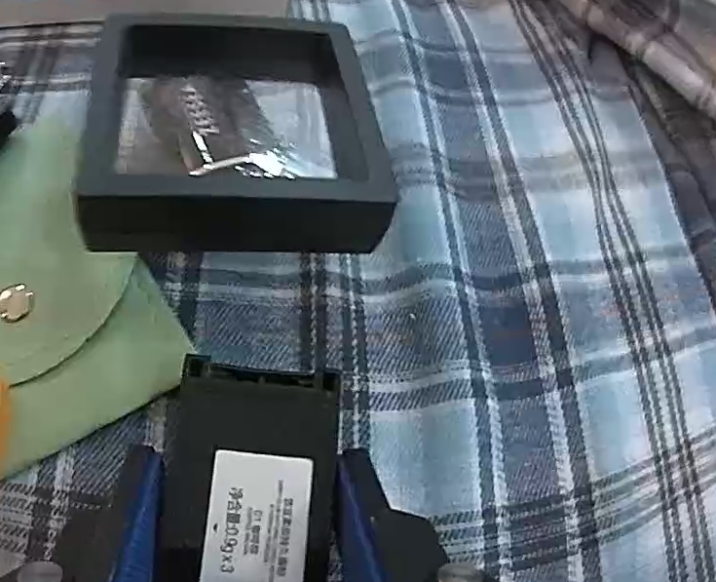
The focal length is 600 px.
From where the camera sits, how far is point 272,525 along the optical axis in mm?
106

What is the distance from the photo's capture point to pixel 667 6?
0.662ft

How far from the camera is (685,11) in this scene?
198 mm

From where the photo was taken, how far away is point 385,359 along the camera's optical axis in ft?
0.48

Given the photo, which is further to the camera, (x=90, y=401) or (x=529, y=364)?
(x=529, y=364)

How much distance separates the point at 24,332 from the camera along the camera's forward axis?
0.13 m

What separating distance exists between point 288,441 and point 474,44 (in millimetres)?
180

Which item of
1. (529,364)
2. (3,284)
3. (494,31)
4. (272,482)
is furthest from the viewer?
(494,31)

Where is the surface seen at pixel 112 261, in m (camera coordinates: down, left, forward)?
(-0.008, 0.061, 0.141)

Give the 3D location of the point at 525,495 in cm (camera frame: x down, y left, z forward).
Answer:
(4.9, -4.2, 13.7)

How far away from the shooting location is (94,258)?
14.0cm

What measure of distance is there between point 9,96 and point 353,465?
0.17 meters

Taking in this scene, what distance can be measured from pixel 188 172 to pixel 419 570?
0.316ft

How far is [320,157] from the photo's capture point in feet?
0.47

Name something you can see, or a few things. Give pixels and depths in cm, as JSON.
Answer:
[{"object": "black frame box", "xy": [234, 136], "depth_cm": 13.9}, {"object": "green pouch", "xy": [39, 283], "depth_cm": 13.5}]

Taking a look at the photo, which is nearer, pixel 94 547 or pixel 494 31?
pixel 94 547

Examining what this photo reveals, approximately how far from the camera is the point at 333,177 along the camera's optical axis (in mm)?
141

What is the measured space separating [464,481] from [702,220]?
13.7 centimetres
